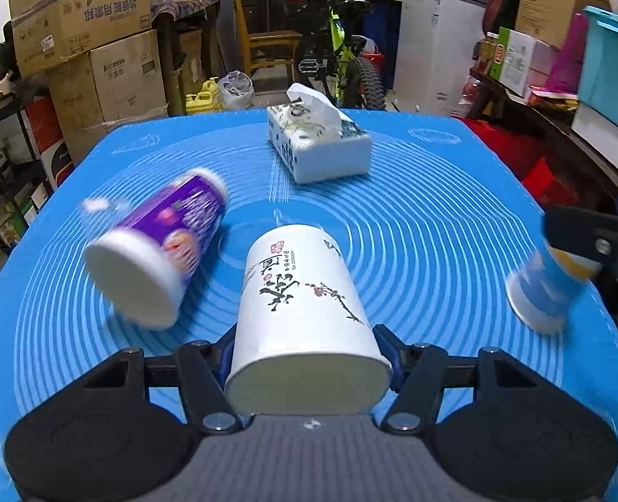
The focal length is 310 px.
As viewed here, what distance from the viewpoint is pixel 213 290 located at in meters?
0.239

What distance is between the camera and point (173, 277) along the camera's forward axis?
0.574 feet

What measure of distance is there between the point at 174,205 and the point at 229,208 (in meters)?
0.108

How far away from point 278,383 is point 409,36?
1.862 metres

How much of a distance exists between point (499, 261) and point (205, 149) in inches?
15.37

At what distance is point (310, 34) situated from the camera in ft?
4.256

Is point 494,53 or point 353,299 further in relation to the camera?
point 494,53

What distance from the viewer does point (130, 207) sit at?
0.821 feet

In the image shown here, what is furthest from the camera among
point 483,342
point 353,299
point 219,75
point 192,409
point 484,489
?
point 219,75

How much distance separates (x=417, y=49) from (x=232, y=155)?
143.9 centimetres

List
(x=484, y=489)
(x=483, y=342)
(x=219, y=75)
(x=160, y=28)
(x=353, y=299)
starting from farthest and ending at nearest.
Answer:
(x=219, y=75) > (x=160, y=28) > (x=483, y=342) > (x=353, y=299) > (x=484, y=489)

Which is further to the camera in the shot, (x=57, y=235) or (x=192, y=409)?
(x=57, y=235)

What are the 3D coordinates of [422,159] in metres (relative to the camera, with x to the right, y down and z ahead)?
(0.153, -0.124, 0.395)

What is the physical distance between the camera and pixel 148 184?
352 mm

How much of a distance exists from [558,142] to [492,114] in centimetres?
56.6

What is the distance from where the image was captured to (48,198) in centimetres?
85.5

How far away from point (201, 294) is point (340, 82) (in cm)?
90.8

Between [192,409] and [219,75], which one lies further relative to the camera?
[219,75]

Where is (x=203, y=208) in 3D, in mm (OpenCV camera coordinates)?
(-77, -31, 221)

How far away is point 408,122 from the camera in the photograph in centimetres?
49.3

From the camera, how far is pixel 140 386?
2.79 inches

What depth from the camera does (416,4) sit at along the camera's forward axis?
1.183 meters

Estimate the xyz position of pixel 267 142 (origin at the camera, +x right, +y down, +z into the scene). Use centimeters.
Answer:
(-5.8, -15.2, 42.0)
